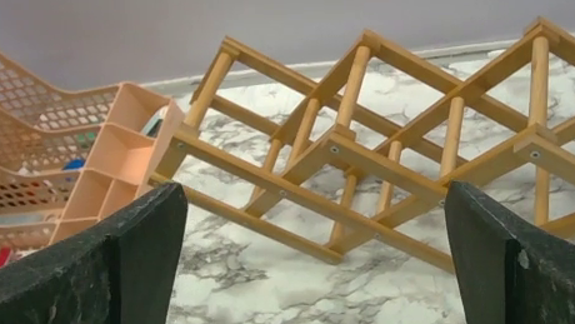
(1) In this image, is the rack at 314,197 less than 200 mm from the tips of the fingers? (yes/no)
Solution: No
